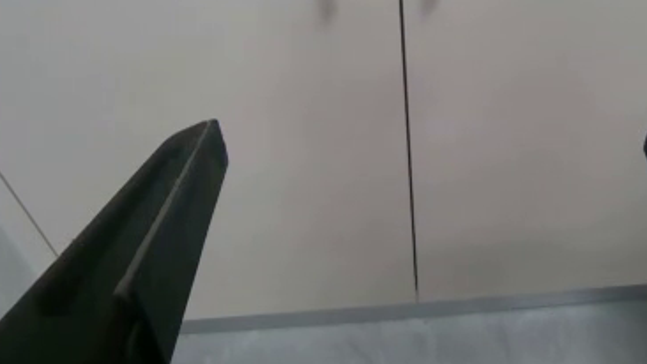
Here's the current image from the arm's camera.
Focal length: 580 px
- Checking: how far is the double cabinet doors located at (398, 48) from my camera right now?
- 18.4 in
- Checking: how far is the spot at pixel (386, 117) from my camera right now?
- 20.4 in
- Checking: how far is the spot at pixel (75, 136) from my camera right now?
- 21.2 in
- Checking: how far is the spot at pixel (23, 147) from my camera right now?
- 21.5 in
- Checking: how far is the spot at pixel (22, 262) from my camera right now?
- 25.6 in
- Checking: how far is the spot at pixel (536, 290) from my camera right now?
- 27.3 in
